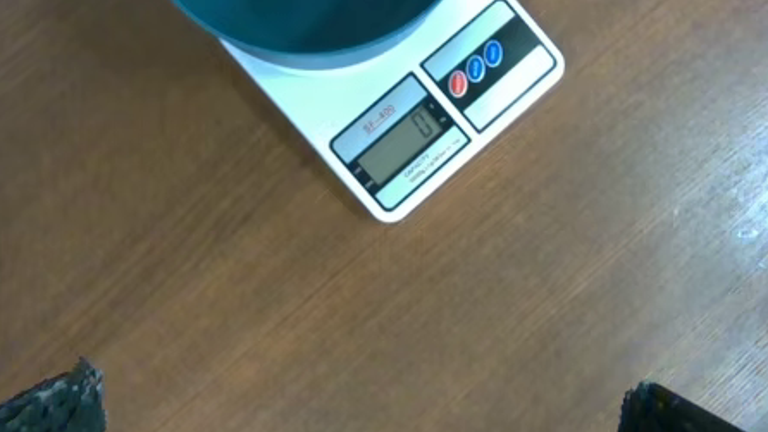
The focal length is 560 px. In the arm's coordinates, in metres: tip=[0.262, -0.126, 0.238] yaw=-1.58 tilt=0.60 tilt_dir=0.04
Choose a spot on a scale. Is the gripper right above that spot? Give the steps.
Scale: pixel (398, 114)
Where the gripper would land: (381, 323)
Gap right in the image ~ 0.010 m
Gap up in the image ~ 0.124 m
Image right, in the arm's axes = (cos(yaw), sin(yaw)) = (cos(-1.58), sin(-1.58)) = (-0.009, -1.000)
Image up, in the arm's axes = (-sin(yaw), cos(yaw)) = (1.000, -0.009)
Move = gap right * image right + gap up * image up = 0.010 * (-0.009, -1.000) + 0.124 * (1.000, -0.009) = (0.124, -0.011) m
Target = tip + move = (0.262, -0.126) + (0.124, -0.011) = (0.386, -0.137) m
Length of the move = sqrt(0.124**2 + (-0.011)**2) = 0.124 m
Lined up (within 0.02 m)? 0.124 >= 0.02, so no
